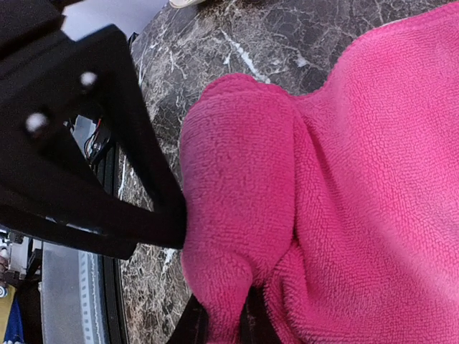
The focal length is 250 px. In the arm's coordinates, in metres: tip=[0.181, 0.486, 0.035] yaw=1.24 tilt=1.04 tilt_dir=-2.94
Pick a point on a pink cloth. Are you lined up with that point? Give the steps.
Pink cloth: pixel (323, 193)
Going straight down, the gripper lands at: (223, 297)
Error right in the picture ~ 0.043 m
Error up in the picture ~ 0.038 m
Picture right, in the arm's axes = (cos(yaw), sin(yaw)) = (cos(1.24), sin(1.24)) = (0.325, 0.946)
Picture up, in the arm's axes = (-sin(yaw), cos(yaw)) = (-0.946, 0.325)
Move = error right * picture right + error up * picture up = 0.043 * (0.325, 0.946) + 0.038 * (-0.946, 0.325) = (-0.022, 0.053) m
Goal = tip + move = (0.181, 0.486) + (-0.022, 0.053) = (0.159, 0.539) m
Length of the move = sqrt((-0.022)**2 + 0.053**2) = 0.057 m
Lined up (within 0.02 m)? 0.057 >= 0.02, so no
